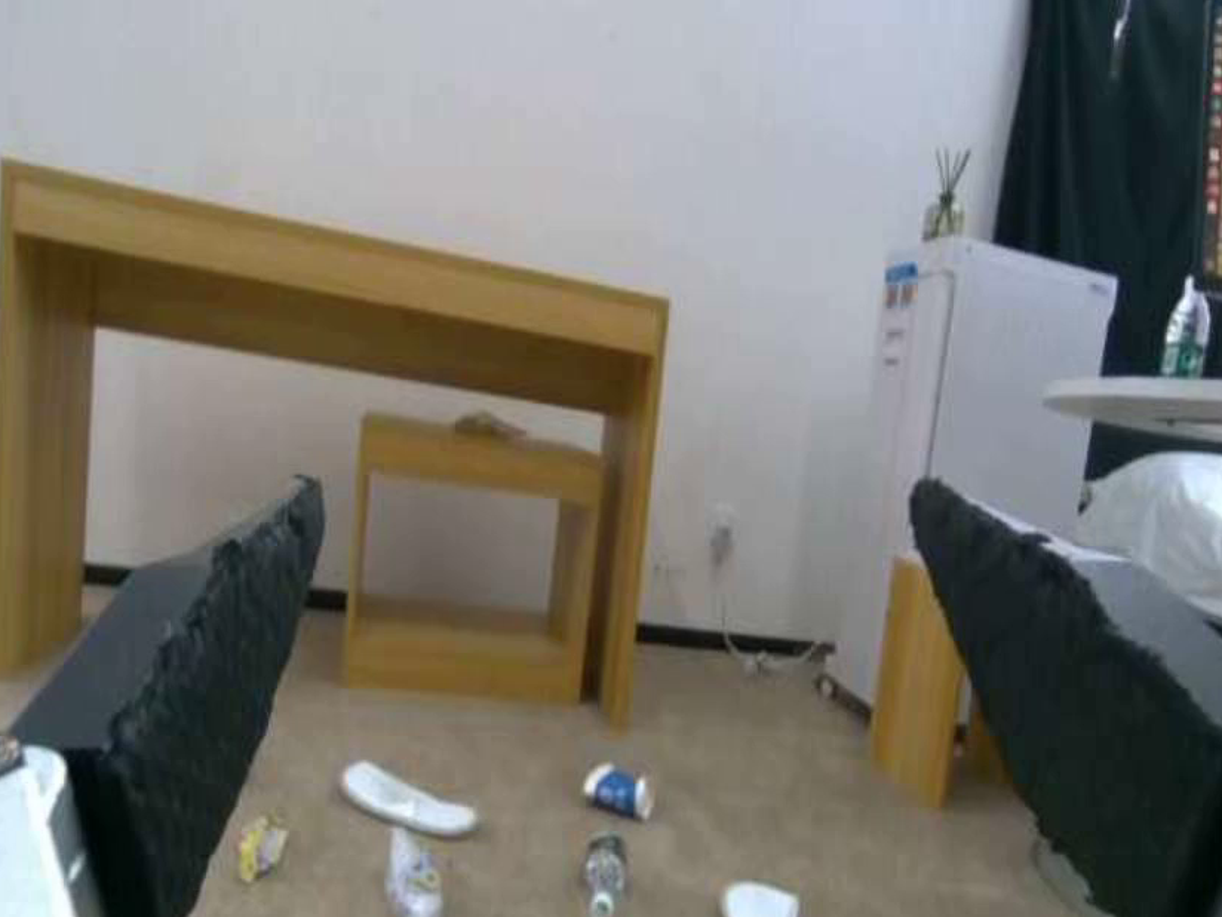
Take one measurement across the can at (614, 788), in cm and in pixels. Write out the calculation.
Physical span ≈ 12.6 cm
Edge pixels: (586, 779), (652, 801)
Span in pixels = √((652 - 586)² + (801 - 779)²) = 70 px
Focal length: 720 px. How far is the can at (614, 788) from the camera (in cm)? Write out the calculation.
Distance = focal length × physical span / span in pixels = 720 × 12.6 / 70 = 129.6 cm
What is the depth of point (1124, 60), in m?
2.498
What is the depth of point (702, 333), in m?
2.287
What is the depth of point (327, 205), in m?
2.023
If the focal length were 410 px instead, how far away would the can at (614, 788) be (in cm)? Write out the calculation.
Distance = focal length × physical span / span in pixels = 410 × 12.6 / 70 = 73.8 cm
